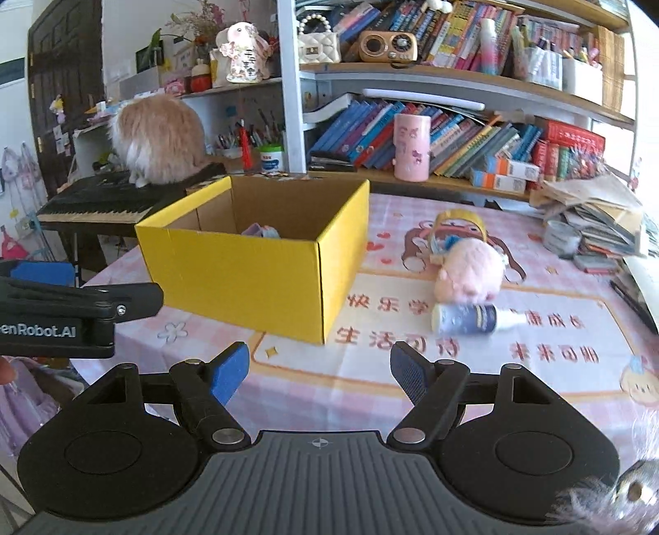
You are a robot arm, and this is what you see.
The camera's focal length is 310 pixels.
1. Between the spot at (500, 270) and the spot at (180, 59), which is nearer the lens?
the spot at (500, 270)
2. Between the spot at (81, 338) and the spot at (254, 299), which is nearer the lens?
the spot at (81, 338)
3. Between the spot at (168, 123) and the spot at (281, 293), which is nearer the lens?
the spot at (281, 293)
